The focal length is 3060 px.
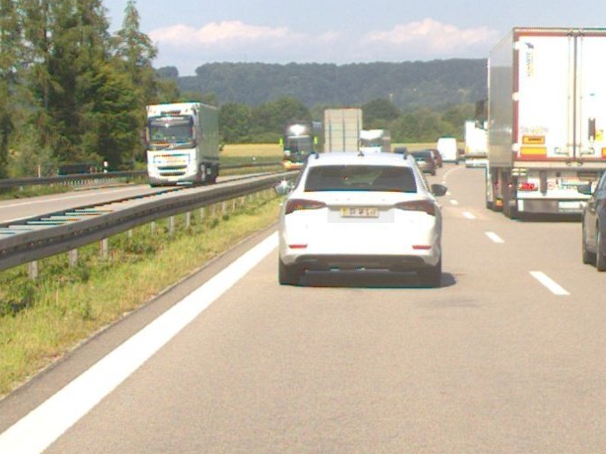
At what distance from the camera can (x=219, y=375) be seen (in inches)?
761

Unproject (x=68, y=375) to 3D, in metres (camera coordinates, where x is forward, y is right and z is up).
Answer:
(19.23, -1.47, -0.93)

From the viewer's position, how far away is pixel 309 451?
1482 centimetres

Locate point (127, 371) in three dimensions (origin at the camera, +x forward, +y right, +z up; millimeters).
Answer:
(19393, -1110, -906)

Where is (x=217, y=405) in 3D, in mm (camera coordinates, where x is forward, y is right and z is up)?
(17201, -482, -995)

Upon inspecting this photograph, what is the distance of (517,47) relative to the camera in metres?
76.1

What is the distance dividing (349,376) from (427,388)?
89 centimetres

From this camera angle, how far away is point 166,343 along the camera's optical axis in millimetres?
22319

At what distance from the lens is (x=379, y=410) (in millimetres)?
17157

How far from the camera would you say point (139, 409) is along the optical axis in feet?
56.2

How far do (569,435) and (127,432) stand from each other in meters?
2.28

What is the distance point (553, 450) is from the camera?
48.9 ft

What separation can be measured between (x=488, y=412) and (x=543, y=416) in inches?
17.8

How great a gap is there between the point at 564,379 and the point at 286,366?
6.47ft

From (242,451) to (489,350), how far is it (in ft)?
23.8

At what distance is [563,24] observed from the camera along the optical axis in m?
62.5

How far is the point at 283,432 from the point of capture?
15.9 metres

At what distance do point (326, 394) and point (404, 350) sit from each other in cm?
378

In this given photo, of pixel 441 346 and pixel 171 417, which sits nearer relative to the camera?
pixel 171 417
